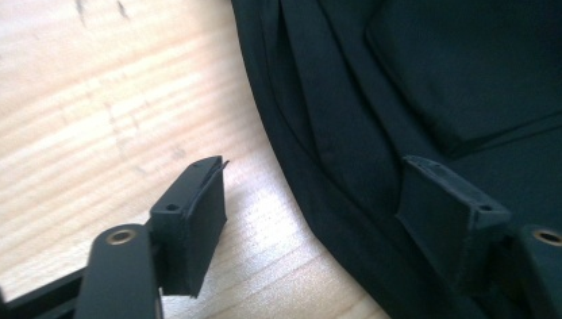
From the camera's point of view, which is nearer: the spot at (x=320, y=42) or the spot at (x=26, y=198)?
The spot at (x=26, y=198)

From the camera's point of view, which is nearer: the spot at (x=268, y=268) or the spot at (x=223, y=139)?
The spot at (x=268, y=268)

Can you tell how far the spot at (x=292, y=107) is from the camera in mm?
Roughly 127 mm

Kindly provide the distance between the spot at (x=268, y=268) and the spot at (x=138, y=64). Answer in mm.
Roughly 115 mm

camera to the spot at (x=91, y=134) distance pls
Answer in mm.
Roughly 125 mm

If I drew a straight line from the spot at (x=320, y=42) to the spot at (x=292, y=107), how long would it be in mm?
Roughly 46 mm

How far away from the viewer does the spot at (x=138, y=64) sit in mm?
Roughly 143 mm

